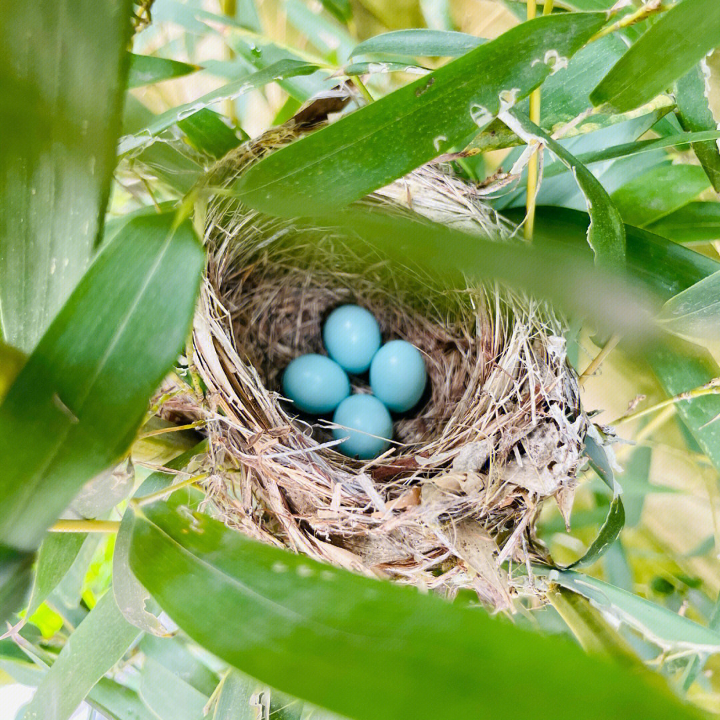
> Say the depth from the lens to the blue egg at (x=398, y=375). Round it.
0.20 m or so.
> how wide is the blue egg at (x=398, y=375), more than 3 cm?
no
